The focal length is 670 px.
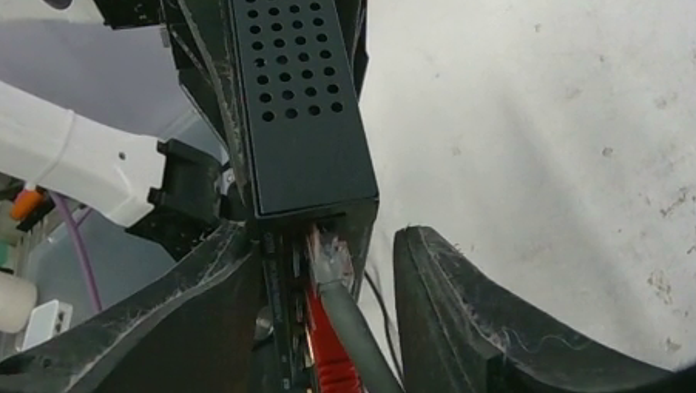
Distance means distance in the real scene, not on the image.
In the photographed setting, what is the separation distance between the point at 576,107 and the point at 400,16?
9.58 inches

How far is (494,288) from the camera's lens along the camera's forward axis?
0.104 metres

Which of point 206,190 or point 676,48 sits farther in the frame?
point 206,190

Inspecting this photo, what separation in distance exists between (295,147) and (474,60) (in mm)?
464

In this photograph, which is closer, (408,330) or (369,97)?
(408,330)

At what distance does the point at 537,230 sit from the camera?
471mm

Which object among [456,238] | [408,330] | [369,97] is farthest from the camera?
[369,97]

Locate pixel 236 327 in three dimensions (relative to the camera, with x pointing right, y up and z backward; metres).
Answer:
(-0.020, -0.023, -0.120)

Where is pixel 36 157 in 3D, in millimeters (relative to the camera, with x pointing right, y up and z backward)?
(-233, 29, -495)

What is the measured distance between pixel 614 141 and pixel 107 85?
63.0 cm

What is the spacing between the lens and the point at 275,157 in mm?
139

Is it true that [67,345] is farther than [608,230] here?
No

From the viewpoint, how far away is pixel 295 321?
0.175m

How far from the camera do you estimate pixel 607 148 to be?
0.459 metres

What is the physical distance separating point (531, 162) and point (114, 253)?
57.9 centimetres

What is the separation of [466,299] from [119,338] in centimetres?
4.8

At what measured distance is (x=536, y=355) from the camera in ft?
0.256

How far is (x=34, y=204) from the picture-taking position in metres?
1.093

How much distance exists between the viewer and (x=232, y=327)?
0.376 feet

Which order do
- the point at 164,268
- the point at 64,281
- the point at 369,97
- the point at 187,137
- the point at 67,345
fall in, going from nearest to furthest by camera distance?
1. the point at 67,345
2. the point at 369,97
3. the point at 164,268
4. the point at 187,137
5. the point at 64,281

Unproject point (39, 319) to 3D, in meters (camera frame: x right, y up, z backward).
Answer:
(-0.406, -0.162, -0.884)

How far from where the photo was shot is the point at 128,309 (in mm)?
94

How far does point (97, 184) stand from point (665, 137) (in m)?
0.412
